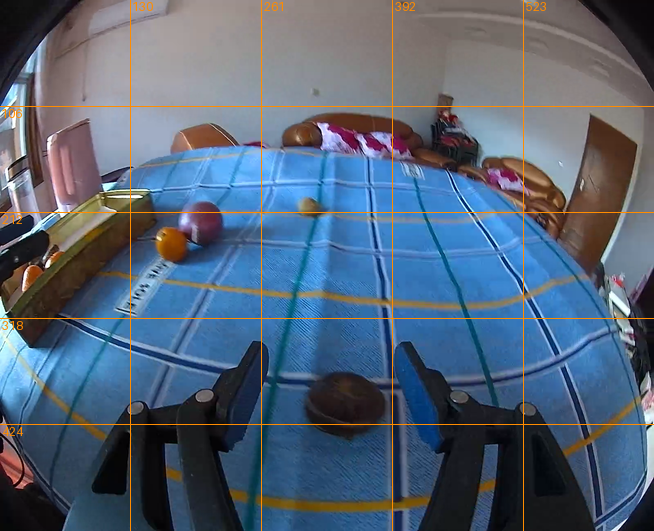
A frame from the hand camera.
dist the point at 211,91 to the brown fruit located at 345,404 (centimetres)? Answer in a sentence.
The vector from the point at 211,91 to the brown fruit located at 345,404 has a length of 274.8 cm.
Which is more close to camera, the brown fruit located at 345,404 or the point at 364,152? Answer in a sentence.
Between the brown fruit located at 345,404 and the point at 364,152, the lens is nearest to the brown fruit located at 345,404.
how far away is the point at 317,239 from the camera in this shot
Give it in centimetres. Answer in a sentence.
The distance between the lens and the point at 317,239 is 28.1 cm.
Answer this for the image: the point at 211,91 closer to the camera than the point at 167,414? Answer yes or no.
No
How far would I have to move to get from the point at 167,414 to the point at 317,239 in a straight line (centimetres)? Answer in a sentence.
Going straight from the point at 167,414 to the point at 317,239 covers 24.1 cm.
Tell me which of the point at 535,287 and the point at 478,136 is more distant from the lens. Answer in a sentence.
Of the pair the point at 535,287 and the point at 478,136, the one farther out is the point at 478,136.
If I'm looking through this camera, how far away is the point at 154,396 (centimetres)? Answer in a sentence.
The point at 154,396 appears at a camera distance of 12.5 cm.
